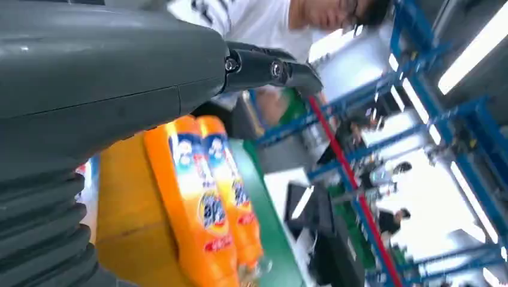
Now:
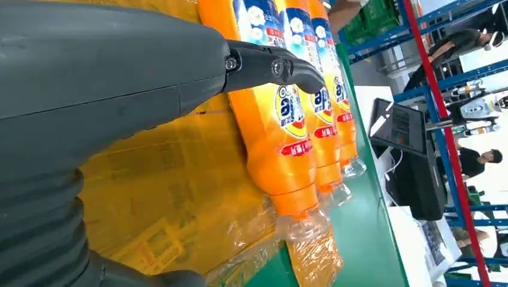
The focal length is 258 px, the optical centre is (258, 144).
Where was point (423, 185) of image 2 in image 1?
[341, 261]
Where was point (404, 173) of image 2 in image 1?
[323, 252]
